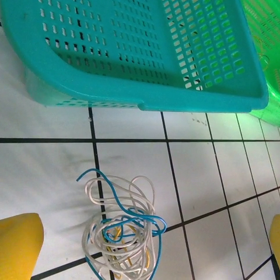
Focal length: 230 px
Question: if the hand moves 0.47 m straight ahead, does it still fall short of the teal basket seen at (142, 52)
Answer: no

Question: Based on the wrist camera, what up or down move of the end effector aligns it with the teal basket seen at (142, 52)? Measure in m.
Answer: up: 0.043

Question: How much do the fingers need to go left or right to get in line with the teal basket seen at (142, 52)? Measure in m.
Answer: left: 0.015

